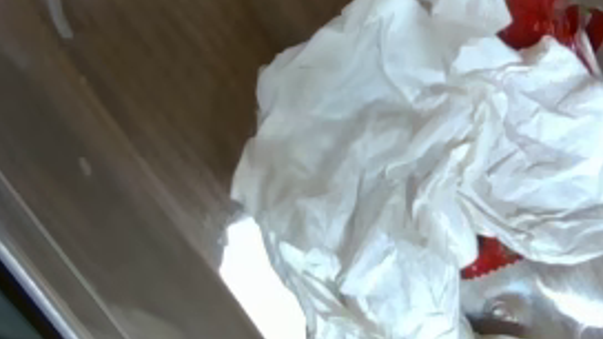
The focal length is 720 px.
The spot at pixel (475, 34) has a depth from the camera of 0.206 m.
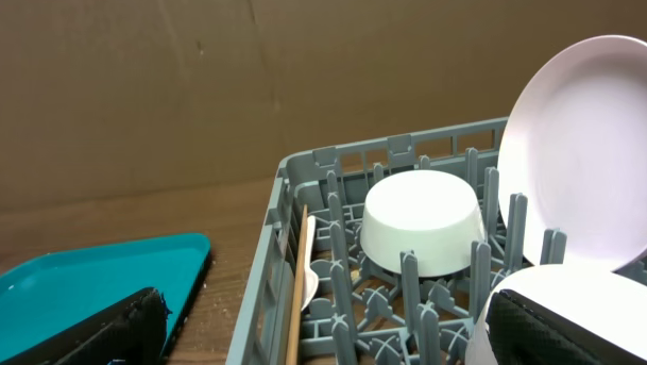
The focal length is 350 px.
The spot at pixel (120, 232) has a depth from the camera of 0.560 m.
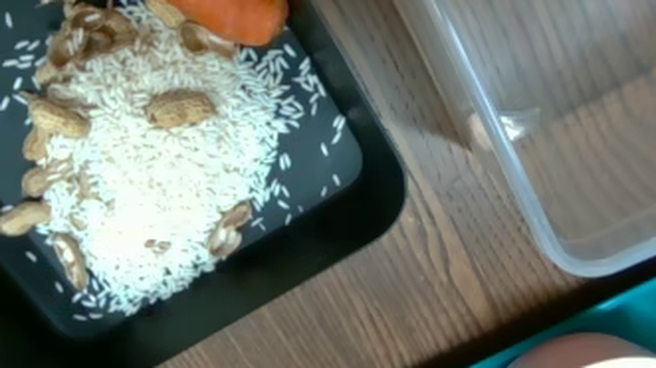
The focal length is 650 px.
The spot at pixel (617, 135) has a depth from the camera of 0.307 m.
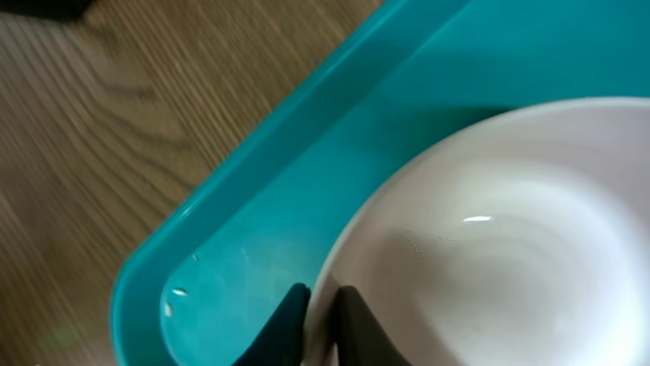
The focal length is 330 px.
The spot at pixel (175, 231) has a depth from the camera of 0.139 m.
